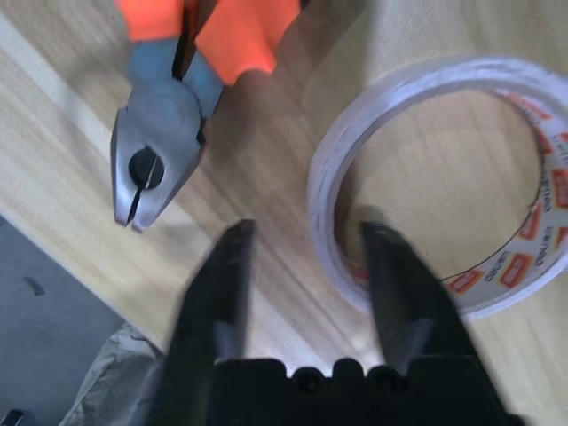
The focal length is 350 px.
Query: Which of these is closer to the viewer: the spot at (292, 348) or the spot at (492, 32)?
A: the spot at (292, 348)
B: the spot at (492, 32)
Result: B
Query: Camera distance of the spot at (453, 133)?
A: 0.070m
B: 0.108m
Result: B
Query: Along the viewing direction, how far away is the spot at (287, 103)?
A: 0.105m
B: 0.163m
C: 0.255m
D: 0.067m
Result: A
Query: What's the range from the camera to the spot at (491, 139)?
A: 0.060m
B: 0.109m
C: 0.366m
D: 0.200m
Result: B
